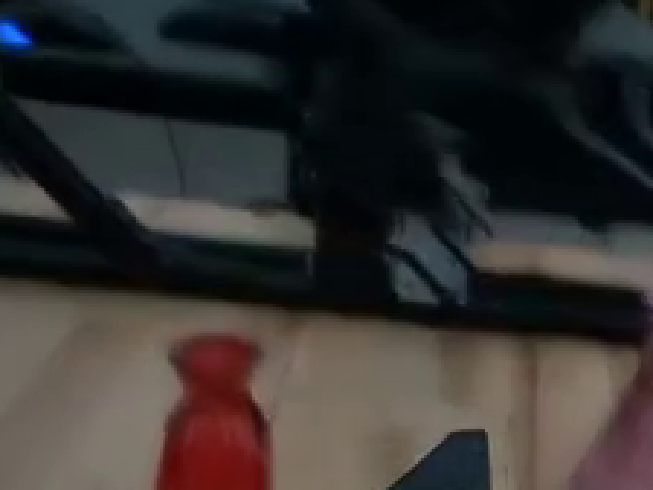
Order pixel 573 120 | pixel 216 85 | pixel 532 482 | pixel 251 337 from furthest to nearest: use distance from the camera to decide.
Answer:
pixel 216 85 → pixel 251 337 → pixel 532 482 → pixel 573 120

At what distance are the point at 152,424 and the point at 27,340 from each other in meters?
0.121

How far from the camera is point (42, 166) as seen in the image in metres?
0.650

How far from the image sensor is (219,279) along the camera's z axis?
66.8cm

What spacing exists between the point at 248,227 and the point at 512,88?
42.2cm

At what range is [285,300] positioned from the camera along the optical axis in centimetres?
66.8

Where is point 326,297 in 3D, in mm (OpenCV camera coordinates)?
(3, 37, 663)

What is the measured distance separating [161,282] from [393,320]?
15.9cm

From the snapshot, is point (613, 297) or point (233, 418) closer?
point (233, 418)

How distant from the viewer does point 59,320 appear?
63.3cm

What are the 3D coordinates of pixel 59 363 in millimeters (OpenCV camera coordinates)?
(-151, 70, 584)

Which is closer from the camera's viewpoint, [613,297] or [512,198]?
[512,198]

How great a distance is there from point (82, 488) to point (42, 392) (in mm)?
92

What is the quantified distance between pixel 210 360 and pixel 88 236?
30.1 cm

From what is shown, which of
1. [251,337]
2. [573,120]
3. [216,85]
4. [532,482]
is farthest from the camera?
[216,85]

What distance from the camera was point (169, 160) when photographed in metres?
1.012

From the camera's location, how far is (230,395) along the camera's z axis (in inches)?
15.42

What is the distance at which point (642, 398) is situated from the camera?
39.3 cm

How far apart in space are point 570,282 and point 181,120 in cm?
48.3

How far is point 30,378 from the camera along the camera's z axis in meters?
0.569

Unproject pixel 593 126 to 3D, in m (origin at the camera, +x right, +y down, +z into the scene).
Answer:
(0.106, -0.048, 0.367)

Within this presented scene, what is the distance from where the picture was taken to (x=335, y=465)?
0.501 metres
